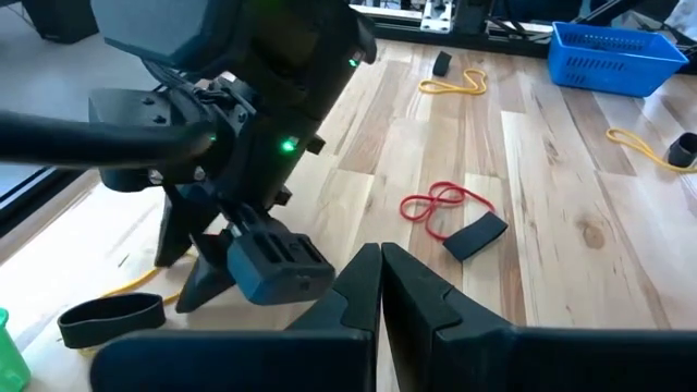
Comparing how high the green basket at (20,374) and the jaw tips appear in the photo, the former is lower.
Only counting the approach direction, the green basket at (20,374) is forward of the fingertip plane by 55 mm.
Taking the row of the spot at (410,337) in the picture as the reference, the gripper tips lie above it.
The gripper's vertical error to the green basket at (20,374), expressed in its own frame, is 105 mm down.
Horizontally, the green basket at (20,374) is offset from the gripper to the left.
